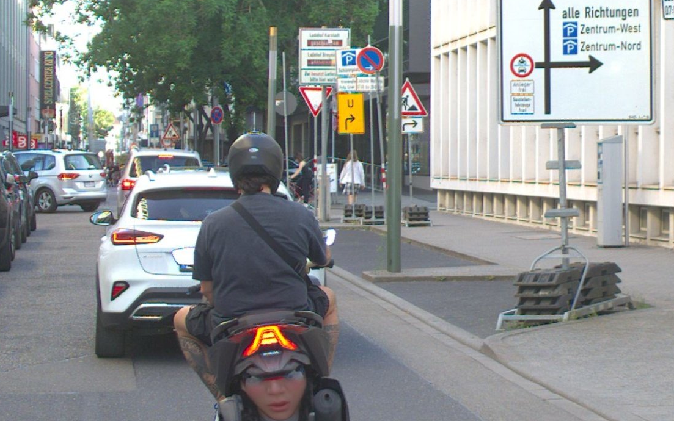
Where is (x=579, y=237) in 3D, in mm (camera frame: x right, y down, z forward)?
(4001, 444, 34430)

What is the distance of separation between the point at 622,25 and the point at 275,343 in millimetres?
11503

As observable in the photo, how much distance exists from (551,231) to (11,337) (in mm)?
19370

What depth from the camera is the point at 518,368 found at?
54.4ft

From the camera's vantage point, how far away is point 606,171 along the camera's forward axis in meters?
35.2

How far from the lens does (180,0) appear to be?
64.2 m

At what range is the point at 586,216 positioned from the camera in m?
37.8

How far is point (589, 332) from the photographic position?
18.2m

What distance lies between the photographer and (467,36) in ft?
166

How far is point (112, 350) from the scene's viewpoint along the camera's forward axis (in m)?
16.8

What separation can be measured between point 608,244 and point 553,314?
41.8 feet

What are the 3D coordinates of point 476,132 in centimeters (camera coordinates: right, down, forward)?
(330, -183, 4944)

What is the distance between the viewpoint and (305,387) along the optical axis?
8.99 meters

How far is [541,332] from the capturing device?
18277 millimetres

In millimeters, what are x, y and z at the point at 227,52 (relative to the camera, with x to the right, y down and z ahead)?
(-3695, -5339, 71056)

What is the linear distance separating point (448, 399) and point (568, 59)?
6.57 m
